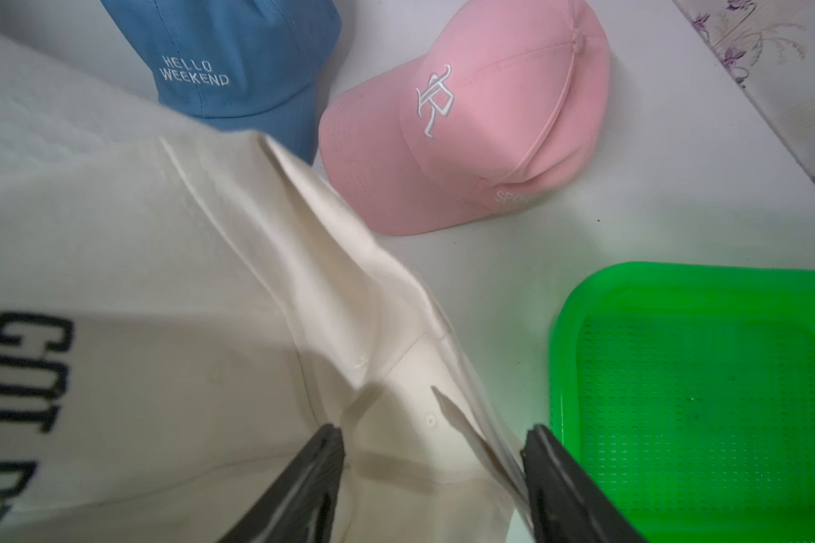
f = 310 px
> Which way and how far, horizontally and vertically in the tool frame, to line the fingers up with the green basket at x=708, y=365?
Right by 28.8 cm / down by 14.2 cm.
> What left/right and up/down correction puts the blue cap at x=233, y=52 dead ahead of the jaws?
Left by 15.3 cm / up by 11.9 cm.
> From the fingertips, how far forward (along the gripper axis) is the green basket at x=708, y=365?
18.3 cm.
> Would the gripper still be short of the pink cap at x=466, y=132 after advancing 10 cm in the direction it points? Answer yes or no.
Yes.
